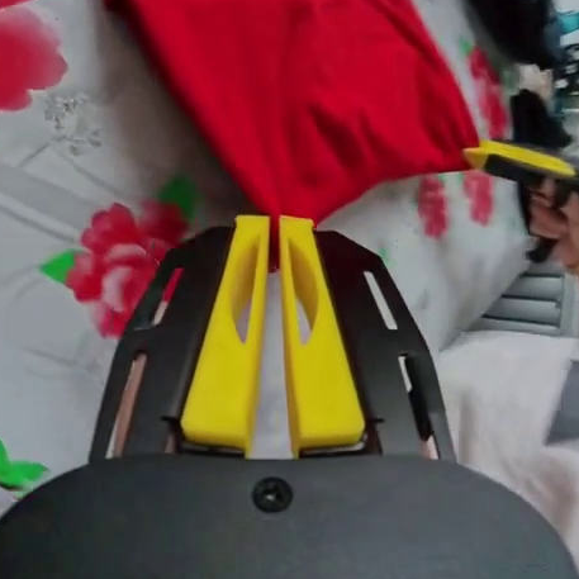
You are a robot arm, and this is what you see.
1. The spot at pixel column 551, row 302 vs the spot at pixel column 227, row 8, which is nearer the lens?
spot at pixel column 227, row 8
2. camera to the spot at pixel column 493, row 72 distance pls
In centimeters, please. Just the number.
56.3
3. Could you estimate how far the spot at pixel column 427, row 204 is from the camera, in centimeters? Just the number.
38.9
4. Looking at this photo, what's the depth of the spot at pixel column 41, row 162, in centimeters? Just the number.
14.7
